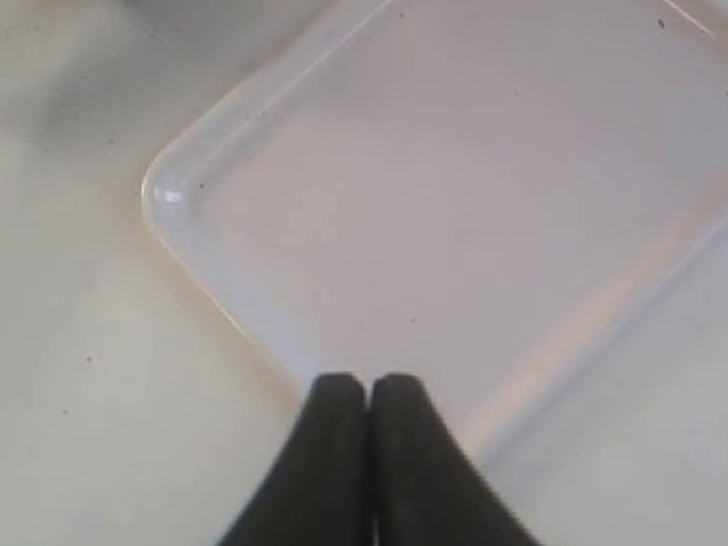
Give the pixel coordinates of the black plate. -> Not in view.
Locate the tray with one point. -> [509, 115]
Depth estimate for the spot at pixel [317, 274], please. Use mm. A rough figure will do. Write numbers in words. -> Four hundred forty millimetres.
